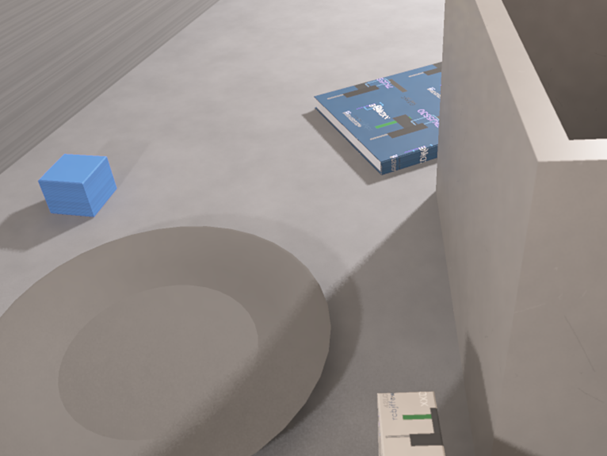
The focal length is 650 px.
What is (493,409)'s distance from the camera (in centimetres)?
31.1

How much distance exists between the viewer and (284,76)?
80.4cm

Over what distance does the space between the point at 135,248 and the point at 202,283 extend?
6.7 centimetres

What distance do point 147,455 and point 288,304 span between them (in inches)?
5.58

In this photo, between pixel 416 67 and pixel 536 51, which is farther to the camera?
pixel 416 67

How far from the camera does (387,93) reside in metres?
0.71

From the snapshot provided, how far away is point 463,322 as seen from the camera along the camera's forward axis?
0.41 meters

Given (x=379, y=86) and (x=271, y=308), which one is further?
(x=379, y=86)

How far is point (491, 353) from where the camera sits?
312 mm

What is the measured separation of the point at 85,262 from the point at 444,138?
0.985ft

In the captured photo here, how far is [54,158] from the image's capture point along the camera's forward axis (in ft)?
2.27

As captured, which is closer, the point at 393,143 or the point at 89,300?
the point at 89,300

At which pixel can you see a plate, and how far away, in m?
(154,354), 0.452 m

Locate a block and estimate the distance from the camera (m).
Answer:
(78, 185), 0.577 m

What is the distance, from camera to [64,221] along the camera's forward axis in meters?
0.60

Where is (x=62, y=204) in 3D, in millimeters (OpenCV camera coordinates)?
(-222, -22, 596)

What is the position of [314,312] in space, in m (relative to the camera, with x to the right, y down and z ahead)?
(0.008, 0.059, 0.449)

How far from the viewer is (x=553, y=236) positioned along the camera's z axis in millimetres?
234

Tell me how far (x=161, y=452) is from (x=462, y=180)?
9.71 inches
